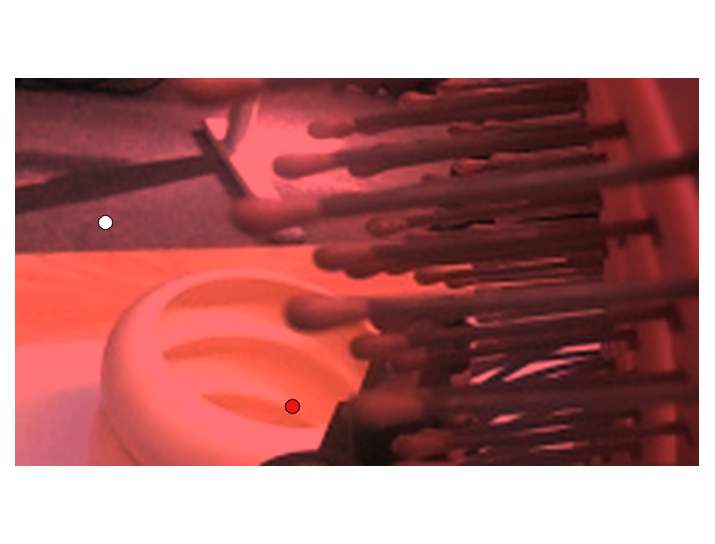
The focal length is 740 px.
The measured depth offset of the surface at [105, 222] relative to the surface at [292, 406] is 1.24m.
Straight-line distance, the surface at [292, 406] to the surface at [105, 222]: 1.33m.
